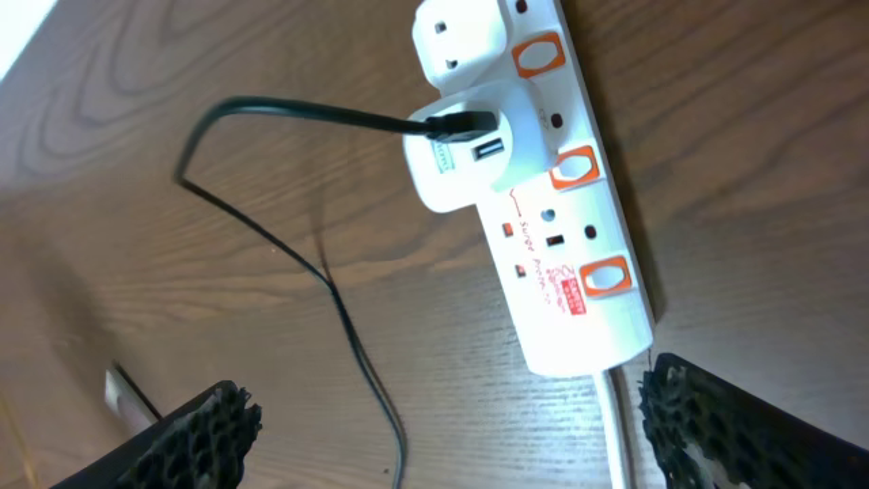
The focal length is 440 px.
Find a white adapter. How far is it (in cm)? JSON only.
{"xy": [496, 53], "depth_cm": 20.8}
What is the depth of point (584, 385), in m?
0.254
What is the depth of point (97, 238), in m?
0.518
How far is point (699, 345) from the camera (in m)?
0.218
